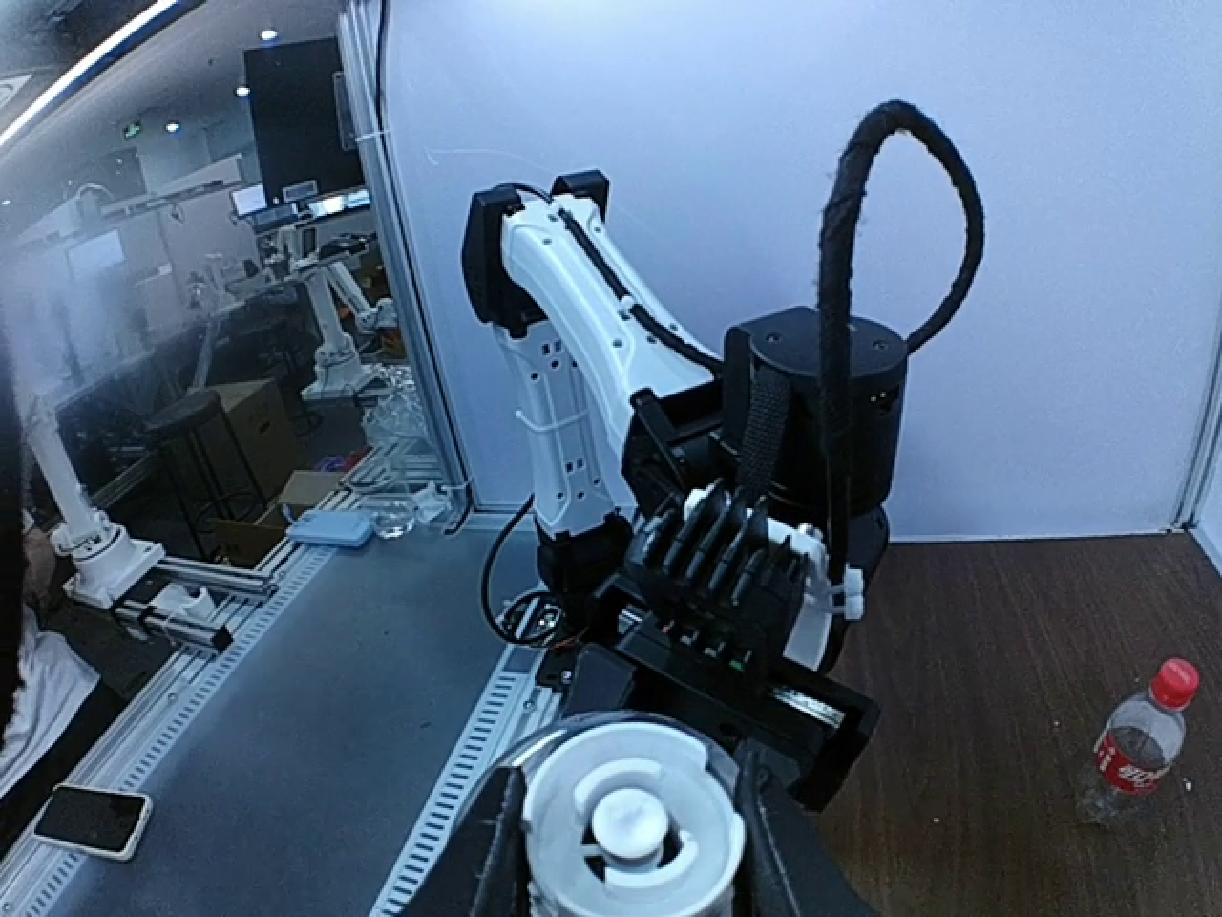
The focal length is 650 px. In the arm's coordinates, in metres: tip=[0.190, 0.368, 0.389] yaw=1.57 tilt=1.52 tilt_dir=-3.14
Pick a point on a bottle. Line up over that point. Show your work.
Bottle: pixel (1138, 746)
Where the gripper would land: (630, 801)
Offset right in the picture ≈ 0.319 m
Offset up in the picture ≈ 0.128 m
Picture right, in the arm's axes = (cos(yaw), sin(yaw)) = (cos(1.57), sin(1.57)) = (0.001, 1.000)
Picture up, in the arm's axes = (-sin(yaw), cos(yaw)) = (-1.000, 0.001)
Move = offset right · picture right + offset up · picture up = 0.319 · (0.001, 1.000) + 0.128 · (-1.000, 0.001) = (-0.128, 0.319) m
Target = tip + move = (0.190, 0.368) + (-0.128, 0.319) = (0.062, 0.687) m
Distance to move = √((-0.128)² + 0.319²) = 0.344 m
Lined up already (within 0.02 m)? 0.344 ≥ 0.02, so no
